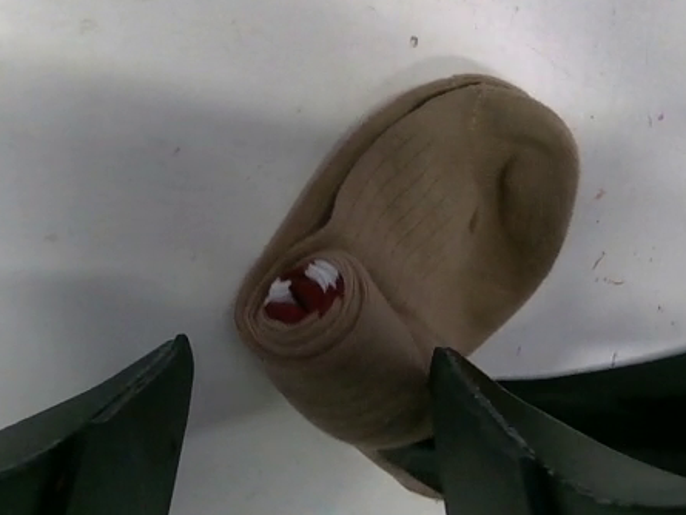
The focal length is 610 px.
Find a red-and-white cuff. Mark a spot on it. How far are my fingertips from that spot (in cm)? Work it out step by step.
Where the fingertips would meet: at (311, 358), depth ~ 14.9 cm
Red-and-white cuff: at (302, 290), depth ~ 15.2 cm
Forward = object depth - fingertip depth = 15.2 - 14.9 = 0.3 cm
Right of the fingertips ~ -0.2 cm
Down from the fingertips ~ -1.7 cm
Straight-line distance = sqrt(forward**2 + right**2 + down**2) = sqrt(0.3**2 + (-0.2)**2 + (-1.7)**2) = 1.7 cm
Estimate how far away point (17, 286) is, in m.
0.140
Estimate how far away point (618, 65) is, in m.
0.216
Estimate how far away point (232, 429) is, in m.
0.179
